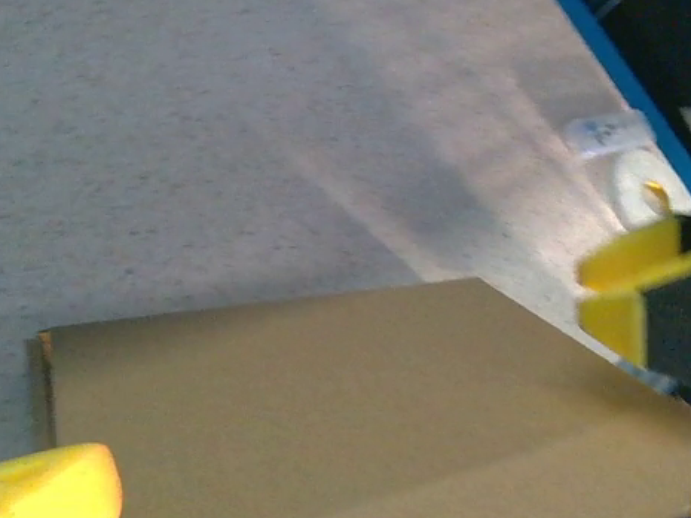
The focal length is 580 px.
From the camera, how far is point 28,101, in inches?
Its depth is about 15.1 inches.
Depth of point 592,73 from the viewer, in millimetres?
Somewhere near 651 millimetres.
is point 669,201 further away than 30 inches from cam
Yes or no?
No.
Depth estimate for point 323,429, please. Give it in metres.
Close to 0.237 metres.
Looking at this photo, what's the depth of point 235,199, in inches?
Maybe 16.3 inches.
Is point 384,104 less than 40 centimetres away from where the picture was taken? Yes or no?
No.
